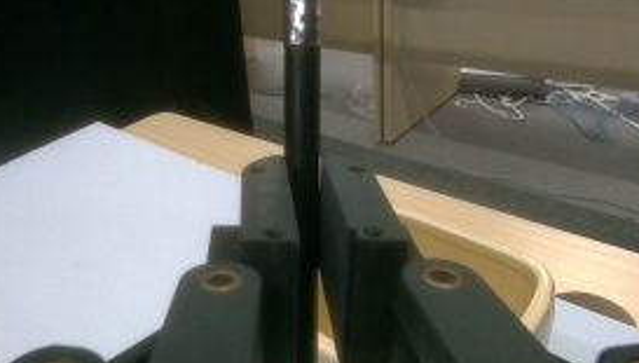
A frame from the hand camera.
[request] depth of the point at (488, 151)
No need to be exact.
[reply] 1.7 m.
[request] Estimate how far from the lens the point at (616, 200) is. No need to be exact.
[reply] 1.5 m.
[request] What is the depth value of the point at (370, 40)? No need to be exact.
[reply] 1.5 m.
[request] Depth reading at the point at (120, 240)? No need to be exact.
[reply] 0.4 m.
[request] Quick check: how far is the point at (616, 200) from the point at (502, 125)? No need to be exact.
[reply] 0.5 m.
